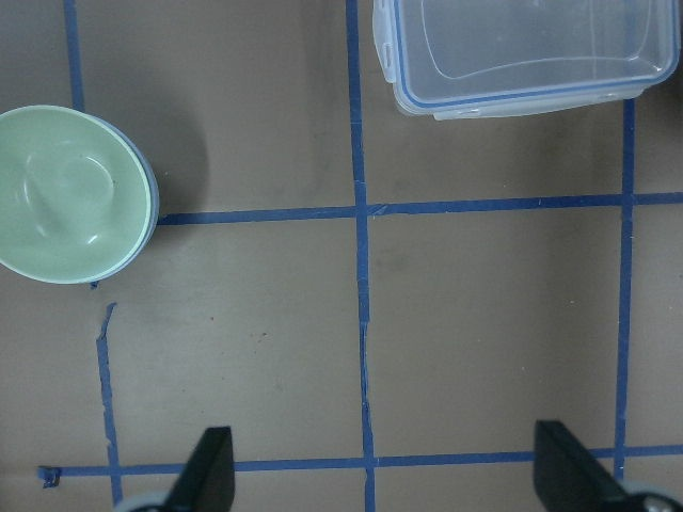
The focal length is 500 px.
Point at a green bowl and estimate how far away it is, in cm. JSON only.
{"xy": [79, 192], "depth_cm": 43.4}
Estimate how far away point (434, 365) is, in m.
0.464
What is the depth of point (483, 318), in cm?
45.7
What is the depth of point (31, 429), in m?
0.477
